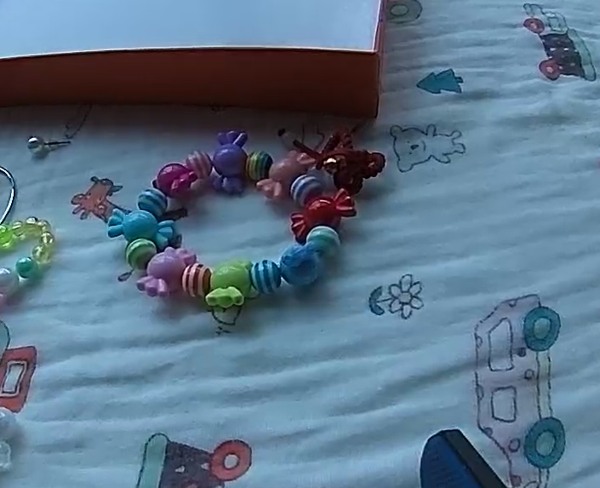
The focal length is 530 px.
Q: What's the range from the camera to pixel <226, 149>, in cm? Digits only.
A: 17.3
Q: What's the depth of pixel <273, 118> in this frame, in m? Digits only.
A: 0.191
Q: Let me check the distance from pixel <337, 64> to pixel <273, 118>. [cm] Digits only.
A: 3.5
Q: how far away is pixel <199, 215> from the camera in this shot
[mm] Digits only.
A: 170
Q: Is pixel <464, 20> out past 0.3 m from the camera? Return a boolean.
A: false
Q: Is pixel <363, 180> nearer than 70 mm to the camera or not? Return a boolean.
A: false
